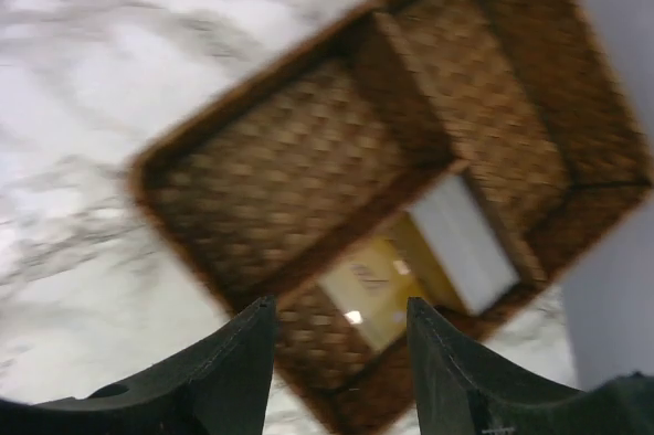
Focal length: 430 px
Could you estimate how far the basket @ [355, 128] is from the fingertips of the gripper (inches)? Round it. Looks like 7 inches.
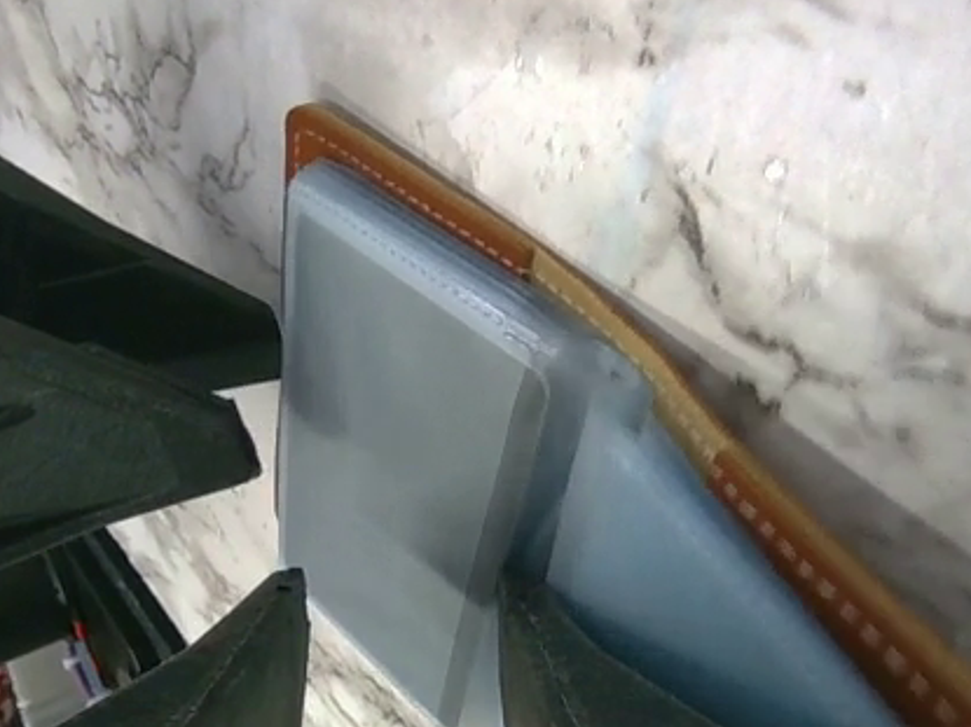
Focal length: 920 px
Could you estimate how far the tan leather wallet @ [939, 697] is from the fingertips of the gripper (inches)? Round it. Looks like 3 inches.
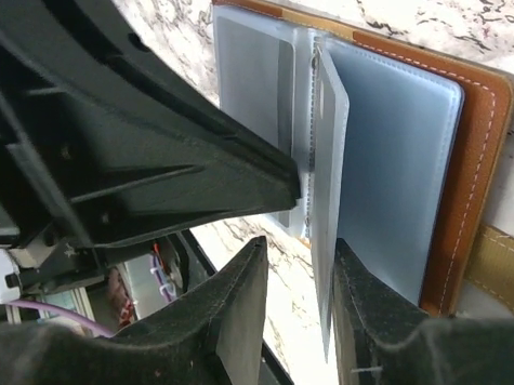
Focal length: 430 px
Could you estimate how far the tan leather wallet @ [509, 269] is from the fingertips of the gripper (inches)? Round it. Looks like 3 inches.
